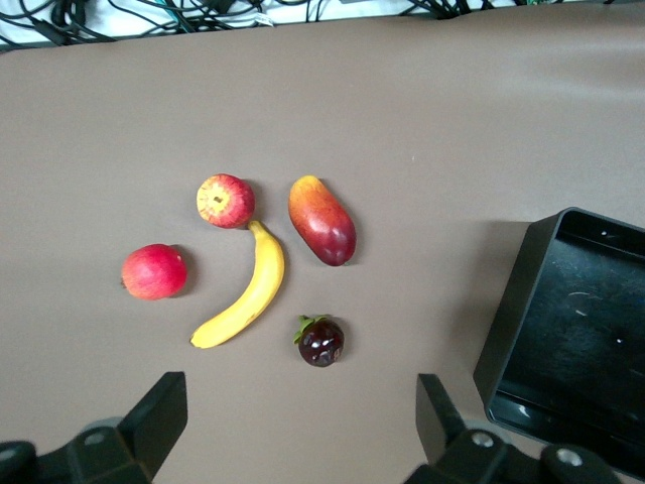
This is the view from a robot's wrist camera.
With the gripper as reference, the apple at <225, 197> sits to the left.
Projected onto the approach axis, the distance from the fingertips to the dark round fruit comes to 12 inches.
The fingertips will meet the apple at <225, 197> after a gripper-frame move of 5 inches to the left, 4 inches up and 13 inches forward.
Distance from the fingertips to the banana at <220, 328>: 15 inches.
